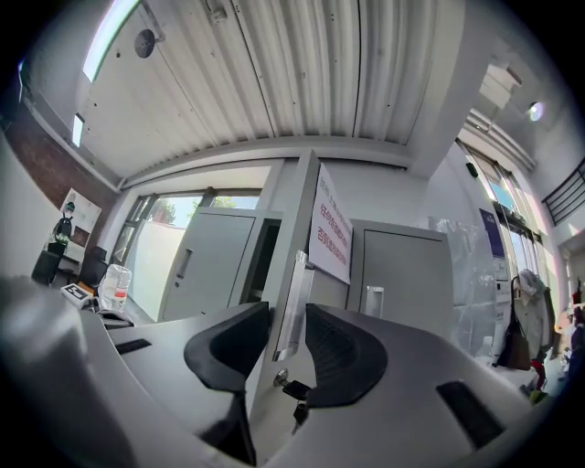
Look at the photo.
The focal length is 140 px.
Operator: At what distance from the camera does the spot at (225, 294) appear?
A: 34 centimeters
B: 17 centimeters
Robot: A
Operator: Does the camera see the spot at (227, 164) at a greater distance than the spot at (290, 144)?
A: No
B: Yes
Robot: B
Operator: Estimate the camera's range to the spot at (404, 264).
A: 279 centimeters
B: 131 centimeters
C: 62 centimeters
D: 29 centimeters
Robot: D
Operator: As seen in the photo, which lies farther from the camera: the spot at (222, 115) or the spot at (164, 193)?
A: the spot at (222, 115)
B: the spot at (164, 193)
Robot: B
Operator: How long would a straight line from the spot at (225, 294) to the spot at (227, 164) be?
A: 239 centimeters
B: 84 centimeters
C: 404 centimeters
D: 142 centimeters
Robot: D
